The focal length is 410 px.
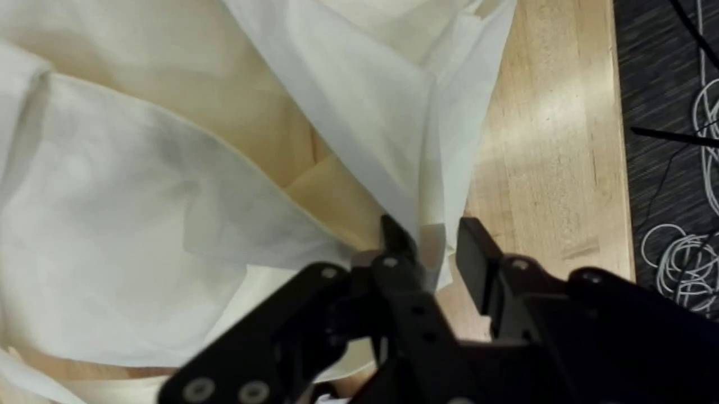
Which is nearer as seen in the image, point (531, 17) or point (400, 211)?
point (400, 211)

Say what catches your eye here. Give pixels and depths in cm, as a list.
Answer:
- worktop [544,168]: 25.1 cm
- cream tote bag [112,270]: 20.2 cm

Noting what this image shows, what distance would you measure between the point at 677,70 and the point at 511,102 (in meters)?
1.282

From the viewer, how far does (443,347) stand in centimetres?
8.6

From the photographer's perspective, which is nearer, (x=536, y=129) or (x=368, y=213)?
(x=368, y=213)

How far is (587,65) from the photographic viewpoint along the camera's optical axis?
239mm

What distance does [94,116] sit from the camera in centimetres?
18.4

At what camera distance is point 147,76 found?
20.4cm

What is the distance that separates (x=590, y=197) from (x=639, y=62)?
3.816ft

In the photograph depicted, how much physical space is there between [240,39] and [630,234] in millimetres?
279

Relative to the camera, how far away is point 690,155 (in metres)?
1.295

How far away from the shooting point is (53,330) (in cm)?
19.8

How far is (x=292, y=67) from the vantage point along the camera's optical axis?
157mm

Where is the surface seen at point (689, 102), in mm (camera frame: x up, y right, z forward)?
(292, 968, 1212)

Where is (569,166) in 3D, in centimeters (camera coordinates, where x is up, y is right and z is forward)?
(2.2, 12.9, 25.3)

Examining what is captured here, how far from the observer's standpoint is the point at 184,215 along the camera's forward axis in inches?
7.97

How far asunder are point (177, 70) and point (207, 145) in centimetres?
4.7

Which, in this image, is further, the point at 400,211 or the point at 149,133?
the point at 149,133
